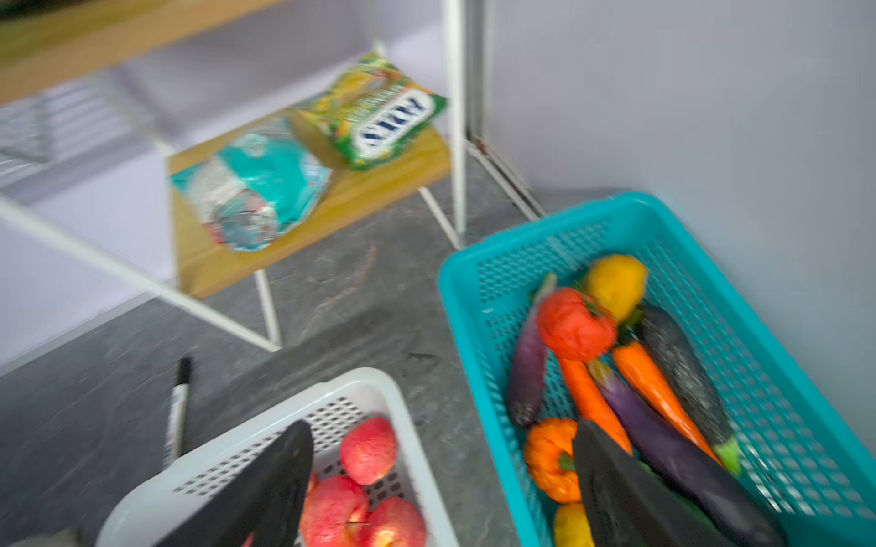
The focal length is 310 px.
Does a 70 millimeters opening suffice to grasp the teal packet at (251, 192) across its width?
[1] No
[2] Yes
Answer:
1
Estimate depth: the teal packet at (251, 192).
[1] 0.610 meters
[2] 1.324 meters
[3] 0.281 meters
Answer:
3
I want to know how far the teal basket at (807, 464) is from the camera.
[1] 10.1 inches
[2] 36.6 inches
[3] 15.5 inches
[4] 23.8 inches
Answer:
1
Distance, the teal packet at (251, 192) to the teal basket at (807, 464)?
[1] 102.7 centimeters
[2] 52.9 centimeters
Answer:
2
